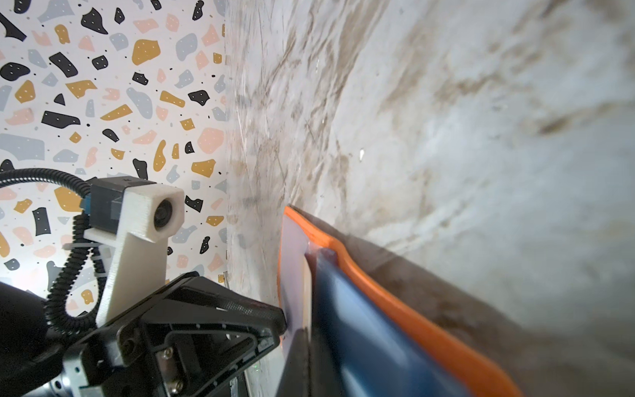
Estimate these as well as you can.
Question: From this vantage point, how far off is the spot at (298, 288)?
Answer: 14.4 centimetres

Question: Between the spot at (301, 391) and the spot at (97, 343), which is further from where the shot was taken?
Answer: the spot at (97, 343)

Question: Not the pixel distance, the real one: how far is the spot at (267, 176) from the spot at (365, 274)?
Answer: 15.2 centimetres

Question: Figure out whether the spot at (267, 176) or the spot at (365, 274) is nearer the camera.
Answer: the spot at (365, 274)

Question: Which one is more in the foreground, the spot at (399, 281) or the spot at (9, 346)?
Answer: the spot at (399, 281)

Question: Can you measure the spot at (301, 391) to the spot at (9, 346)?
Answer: 20.2 centimetres

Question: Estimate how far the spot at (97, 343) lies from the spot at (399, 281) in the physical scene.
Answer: 16.7 centimetres

